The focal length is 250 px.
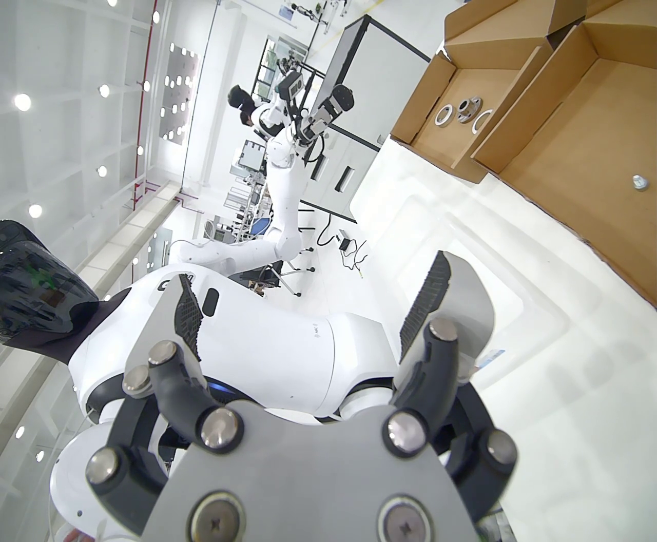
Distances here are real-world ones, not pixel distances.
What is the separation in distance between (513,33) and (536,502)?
67.1 cm

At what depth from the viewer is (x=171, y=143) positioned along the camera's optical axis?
5.66m

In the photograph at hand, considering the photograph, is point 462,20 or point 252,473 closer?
point 252,473

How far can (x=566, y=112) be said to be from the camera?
0.31 meters

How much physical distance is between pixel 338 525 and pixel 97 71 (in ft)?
20.19

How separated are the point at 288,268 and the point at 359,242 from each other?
1.86 metres

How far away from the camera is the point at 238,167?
18.139 ft

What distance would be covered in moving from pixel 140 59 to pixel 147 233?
3.47 m

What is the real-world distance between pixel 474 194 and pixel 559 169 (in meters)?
0.14

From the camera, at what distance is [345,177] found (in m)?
1.15

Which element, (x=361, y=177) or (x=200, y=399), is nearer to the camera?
(x=200, y=399)

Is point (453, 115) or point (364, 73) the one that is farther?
point (364, 73)

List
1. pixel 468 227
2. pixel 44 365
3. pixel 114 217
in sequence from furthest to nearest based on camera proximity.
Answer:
pixel 114 217 > pixel 44 365 > pixel 468 227

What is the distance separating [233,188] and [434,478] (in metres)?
6.20

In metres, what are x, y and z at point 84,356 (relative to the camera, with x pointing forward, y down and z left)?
(0.392, 0.152, 0.375)

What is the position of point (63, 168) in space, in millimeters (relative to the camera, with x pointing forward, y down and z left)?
(3817, -1553, 4063)

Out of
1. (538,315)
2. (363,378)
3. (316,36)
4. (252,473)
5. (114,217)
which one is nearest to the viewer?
(252,473)

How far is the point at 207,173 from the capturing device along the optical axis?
6.08m

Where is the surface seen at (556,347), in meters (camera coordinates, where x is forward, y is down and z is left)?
(0.268, 0.099, -0.286)

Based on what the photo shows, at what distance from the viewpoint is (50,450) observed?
3643 millimetres

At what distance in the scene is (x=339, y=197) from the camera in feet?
3.92

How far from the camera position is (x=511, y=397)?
11.65 inches

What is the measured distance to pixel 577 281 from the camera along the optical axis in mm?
266
